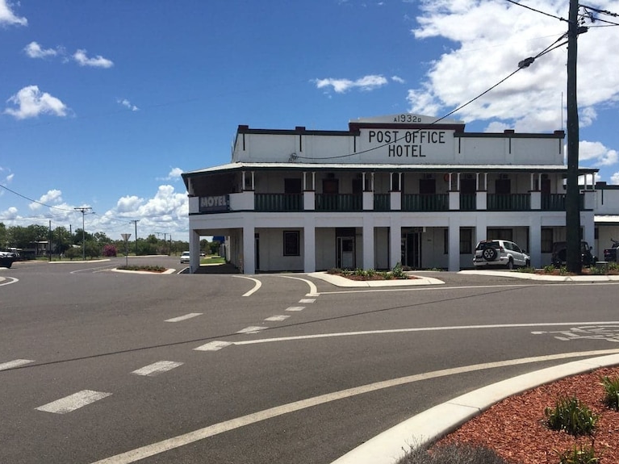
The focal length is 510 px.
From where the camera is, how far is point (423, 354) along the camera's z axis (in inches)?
307

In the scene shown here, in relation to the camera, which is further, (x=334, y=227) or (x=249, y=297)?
(x=334, y=227)

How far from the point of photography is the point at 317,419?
16.4ft

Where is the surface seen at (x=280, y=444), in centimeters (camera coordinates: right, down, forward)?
(-25, 184, 442)

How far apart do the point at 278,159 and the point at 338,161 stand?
145 inches

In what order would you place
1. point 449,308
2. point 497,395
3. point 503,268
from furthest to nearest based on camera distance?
point 503,268 > point 449,308 > point 497,395

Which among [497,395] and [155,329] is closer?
[497,395]

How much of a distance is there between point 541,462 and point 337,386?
277 centimetres

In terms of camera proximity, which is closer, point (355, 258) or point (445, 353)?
point (445, 353)

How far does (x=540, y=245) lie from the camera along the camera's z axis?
30581 millimetres

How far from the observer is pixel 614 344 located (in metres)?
8.47

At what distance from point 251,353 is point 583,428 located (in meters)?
4.91

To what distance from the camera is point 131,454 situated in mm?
4231

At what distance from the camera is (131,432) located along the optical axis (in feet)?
15.4

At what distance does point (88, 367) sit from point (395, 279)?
14372 millimetres

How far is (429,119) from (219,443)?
3042 centimetres

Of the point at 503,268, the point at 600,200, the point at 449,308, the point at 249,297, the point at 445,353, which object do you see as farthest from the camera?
the point at 600,200

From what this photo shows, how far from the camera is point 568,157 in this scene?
73.3ft

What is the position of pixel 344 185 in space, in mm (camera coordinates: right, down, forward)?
(2129, -2875, 31414)

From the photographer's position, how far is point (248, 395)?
5829 mm

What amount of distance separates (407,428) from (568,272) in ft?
65.2

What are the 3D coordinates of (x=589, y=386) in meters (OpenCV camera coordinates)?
(3.03, 1.68, 5.57)

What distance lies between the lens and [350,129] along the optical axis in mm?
32185
